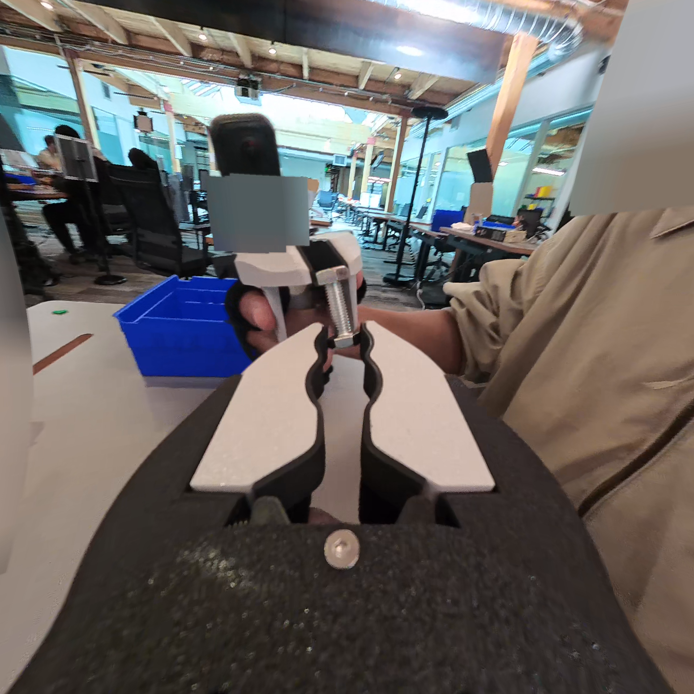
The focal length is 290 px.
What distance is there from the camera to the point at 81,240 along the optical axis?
10.235 feet

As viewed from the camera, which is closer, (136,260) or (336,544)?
(336,544)

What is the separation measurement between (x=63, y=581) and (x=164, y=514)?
0.27 meters

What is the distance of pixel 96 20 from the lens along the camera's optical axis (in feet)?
14.11

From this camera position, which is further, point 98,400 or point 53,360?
point 53,360

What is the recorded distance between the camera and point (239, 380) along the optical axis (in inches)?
3.62

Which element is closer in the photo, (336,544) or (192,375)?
(336,544)

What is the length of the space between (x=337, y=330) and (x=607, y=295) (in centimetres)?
32.6

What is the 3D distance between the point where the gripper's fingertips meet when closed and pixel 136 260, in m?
2.65

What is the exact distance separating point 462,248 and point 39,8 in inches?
289.50

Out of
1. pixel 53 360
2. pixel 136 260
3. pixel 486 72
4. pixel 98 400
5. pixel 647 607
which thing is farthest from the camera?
pixel 486 72

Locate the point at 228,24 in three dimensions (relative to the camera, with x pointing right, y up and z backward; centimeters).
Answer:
(-125.0, 342.0, -308.3)

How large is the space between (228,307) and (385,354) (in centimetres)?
12.3

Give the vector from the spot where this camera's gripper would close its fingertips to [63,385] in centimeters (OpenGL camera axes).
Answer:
(-38.8, -6.2, -25.6)

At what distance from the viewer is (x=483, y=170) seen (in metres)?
2.14

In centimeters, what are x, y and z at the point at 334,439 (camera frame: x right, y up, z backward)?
(-1.6, -11.8, -37.0)

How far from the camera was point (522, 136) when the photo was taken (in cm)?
458.9

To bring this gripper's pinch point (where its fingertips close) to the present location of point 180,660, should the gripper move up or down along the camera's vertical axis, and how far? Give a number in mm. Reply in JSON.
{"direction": "down", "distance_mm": 51}

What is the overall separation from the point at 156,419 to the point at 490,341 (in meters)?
0.46

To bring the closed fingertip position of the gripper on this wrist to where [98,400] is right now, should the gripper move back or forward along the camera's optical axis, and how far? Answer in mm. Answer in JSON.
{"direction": "forward", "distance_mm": 239}

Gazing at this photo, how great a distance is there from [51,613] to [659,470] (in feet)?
1.53

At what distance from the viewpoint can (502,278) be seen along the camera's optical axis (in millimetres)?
409

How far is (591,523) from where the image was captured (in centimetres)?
26.8

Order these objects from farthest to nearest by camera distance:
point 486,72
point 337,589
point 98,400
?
point 486,72
point 98,400
point 337,589

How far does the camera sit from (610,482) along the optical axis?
26.6 cm

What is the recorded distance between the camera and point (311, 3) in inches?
115.88

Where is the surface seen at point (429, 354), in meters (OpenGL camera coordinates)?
(0.121, -0.011, -0.425)
